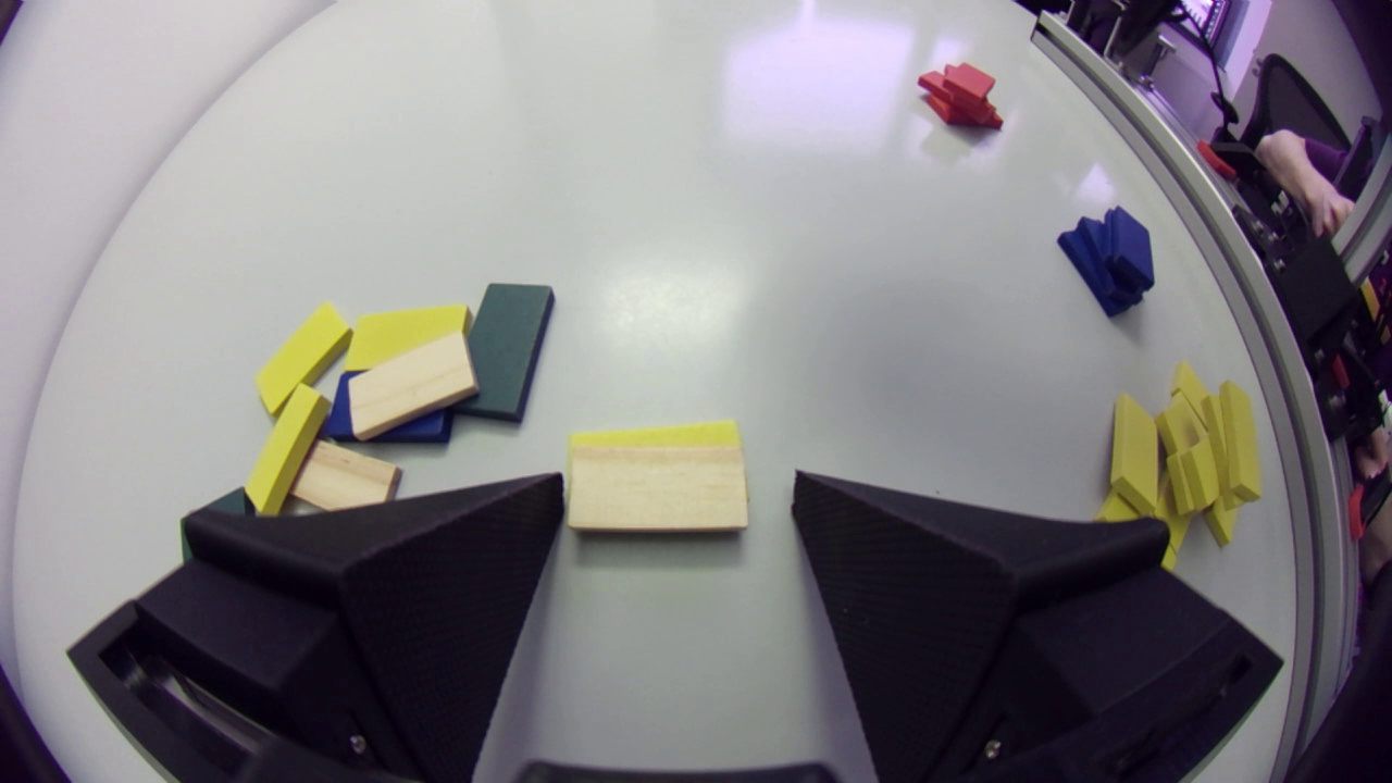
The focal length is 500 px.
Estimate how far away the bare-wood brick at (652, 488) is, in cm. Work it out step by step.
Physical span ≈ 4.1 cm
Edges: (571, 488), (745, 488)
Span in pixels = 745 − 571 = 174 px
Distance = focal length × physical span ÷ span in pixels = 500 × 4.1 ÷ 174 = 11.8 cm
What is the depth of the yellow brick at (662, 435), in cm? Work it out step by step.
Physical span ≈ 4.3 cm
Edges: (568, 439), (738, 433)
Span in pixels = √((738 − 568)² + (439 − 433)²) = 170 px
Distance = focal length × physical span ÷ span in pixels = 500 × 4.3 ÷ 170 = 12.6 cm
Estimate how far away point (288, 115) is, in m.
0.242
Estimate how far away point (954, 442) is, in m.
0.121
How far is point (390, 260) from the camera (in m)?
0.159
